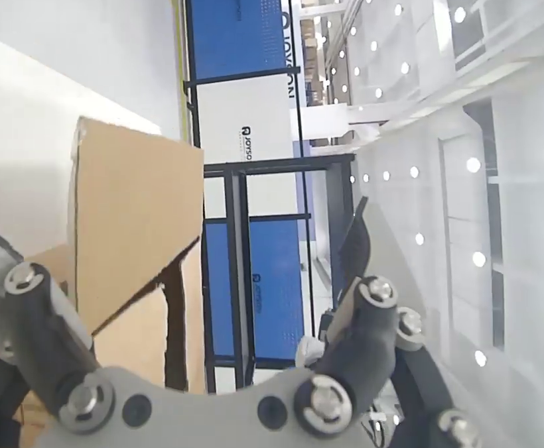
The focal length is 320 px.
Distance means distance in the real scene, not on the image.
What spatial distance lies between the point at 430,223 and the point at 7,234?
239.63 inches

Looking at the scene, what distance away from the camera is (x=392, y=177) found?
20.712 ft

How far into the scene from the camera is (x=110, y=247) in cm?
17.5

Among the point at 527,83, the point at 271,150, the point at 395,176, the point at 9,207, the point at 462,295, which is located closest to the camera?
the point at 9,207

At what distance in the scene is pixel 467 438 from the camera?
0.246 feet

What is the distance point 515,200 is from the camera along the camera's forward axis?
475.7 cm

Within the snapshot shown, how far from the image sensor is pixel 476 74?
441.8cm

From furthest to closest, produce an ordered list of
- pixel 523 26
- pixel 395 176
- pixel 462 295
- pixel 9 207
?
pixel 395 176, pixel 462 295, pixel 523 26, pixel 9 207

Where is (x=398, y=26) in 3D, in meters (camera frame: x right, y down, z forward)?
(2.003, -3.083, 5.025)

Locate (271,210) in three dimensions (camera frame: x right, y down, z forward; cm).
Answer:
(-0.6, -13.3, 317.1)

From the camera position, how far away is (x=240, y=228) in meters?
1.065

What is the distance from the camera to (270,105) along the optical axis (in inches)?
119.95

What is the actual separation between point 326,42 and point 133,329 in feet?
20.121

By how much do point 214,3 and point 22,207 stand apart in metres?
3.447

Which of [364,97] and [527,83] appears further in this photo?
[364,97]

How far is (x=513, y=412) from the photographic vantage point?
475.9cm

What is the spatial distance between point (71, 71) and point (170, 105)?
1.407m

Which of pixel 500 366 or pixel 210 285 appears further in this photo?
pixel 500 366

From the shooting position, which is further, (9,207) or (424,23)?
(424,23)

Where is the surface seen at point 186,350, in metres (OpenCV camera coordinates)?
(-0.094, 0.141, 0.355)

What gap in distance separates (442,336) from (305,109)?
14.461ft

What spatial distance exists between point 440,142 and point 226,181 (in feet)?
18.400

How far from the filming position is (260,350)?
10.859 feet
